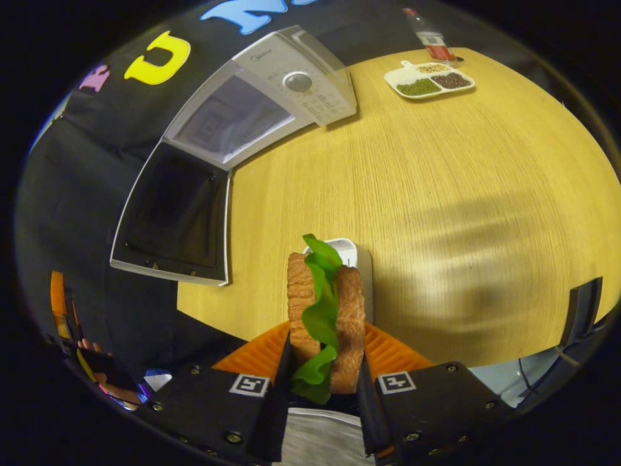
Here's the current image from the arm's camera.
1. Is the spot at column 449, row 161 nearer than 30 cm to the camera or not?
Yep.
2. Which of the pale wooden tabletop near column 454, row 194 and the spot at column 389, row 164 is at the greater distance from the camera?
The spot at column 389, row 164 is further.
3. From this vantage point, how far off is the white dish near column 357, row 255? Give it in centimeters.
I'd say 20.8 cm.
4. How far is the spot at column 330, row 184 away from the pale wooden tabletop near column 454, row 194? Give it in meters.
About 0.179 m apart.
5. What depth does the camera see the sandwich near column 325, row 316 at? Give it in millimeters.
Close to 103 mm.
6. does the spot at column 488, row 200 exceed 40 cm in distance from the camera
Nope.
